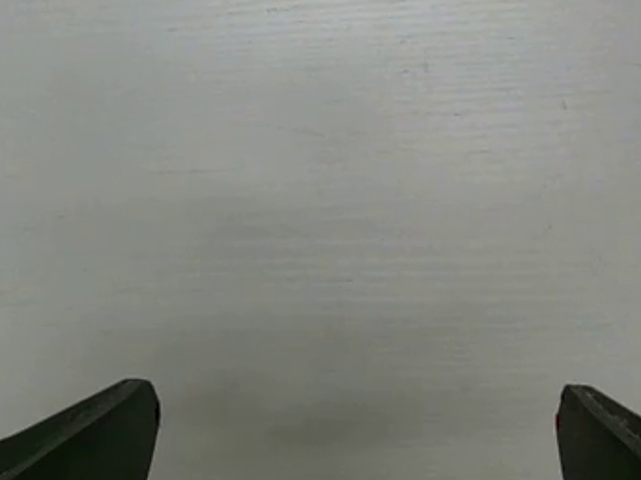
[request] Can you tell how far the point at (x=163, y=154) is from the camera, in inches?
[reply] 10.1 in
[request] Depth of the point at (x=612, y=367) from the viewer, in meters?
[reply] 0.271 m
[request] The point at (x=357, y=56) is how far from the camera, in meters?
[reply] 0.254 m
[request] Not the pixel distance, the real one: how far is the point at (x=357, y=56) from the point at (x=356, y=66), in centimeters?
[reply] 0.3 cm
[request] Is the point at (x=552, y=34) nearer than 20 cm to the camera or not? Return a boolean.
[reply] False
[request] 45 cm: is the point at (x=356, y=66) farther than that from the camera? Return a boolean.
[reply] False
